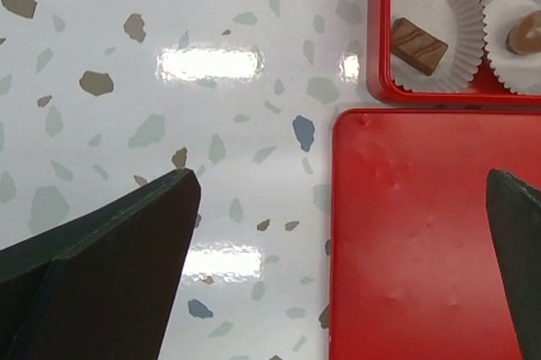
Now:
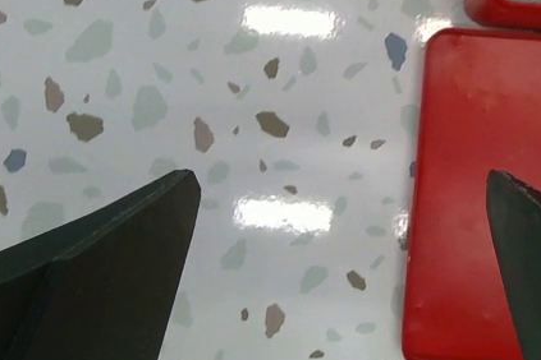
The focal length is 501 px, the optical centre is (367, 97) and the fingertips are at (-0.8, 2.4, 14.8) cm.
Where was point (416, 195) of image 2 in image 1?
[333, 272]
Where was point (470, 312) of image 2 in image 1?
out of view
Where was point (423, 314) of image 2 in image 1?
out of view
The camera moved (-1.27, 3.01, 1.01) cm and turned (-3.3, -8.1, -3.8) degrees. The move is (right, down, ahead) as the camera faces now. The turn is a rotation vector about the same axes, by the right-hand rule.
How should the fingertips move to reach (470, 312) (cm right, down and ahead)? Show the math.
Match in image 1: out of view, so can't triangulate
Depth ≈ 29.5 cm
Right of the camera = (x - centre x) × depth / focal length = (470 - 367) × 29.5 / 501 = 6.1 cm
Down from the camera = (y - centre y) × depth / focal length = (312 - 97) × 29.5 / 501 = 12.7 cm
Offset = (right, down, depth) - fingertips = (6.1, 12.7, 29.5) - (-0.8, 2.4, 14.8) = (6.9, 10.3, 14.7) cm
Between the fingers? no
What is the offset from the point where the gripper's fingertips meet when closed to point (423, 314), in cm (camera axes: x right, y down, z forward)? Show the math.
Match in image 1: out of view, so can't triangulate
Depth ≈ 29.6 cm
Right of the camera ≈ 3.4 cm
Down from the camera ≈ 13.0 cm
Offset = (right, down, depth) - fingertips = (3.4, 13.0, 29.6) - (-0.8, 2.4, 14.8) = (4.2, 10.6, 14.8) cm
Between the fingers? no
